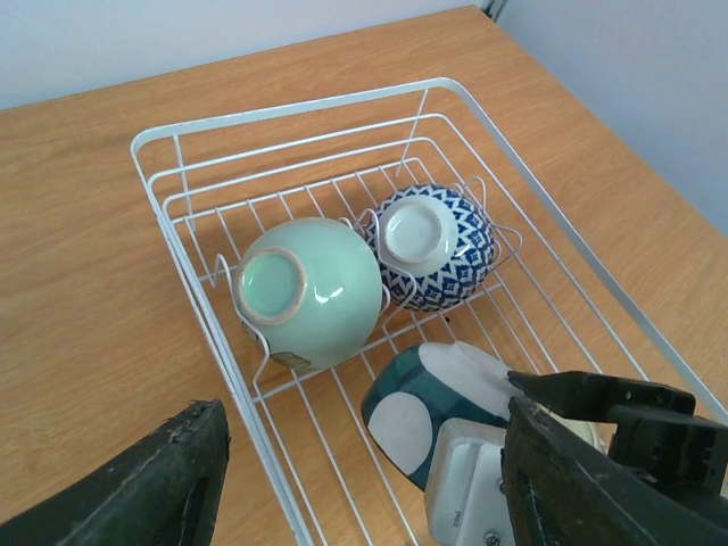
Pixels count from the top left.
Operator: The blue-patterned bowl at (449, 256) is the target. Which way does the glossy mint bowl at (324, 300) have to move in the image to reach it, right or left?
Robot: Right.
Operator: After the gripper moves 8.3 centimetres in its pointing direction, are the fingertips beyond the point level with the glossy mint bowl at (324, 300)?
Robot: No.
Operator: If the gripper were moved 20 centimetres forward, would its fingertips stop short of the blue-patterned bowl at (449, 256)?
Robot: Yes.
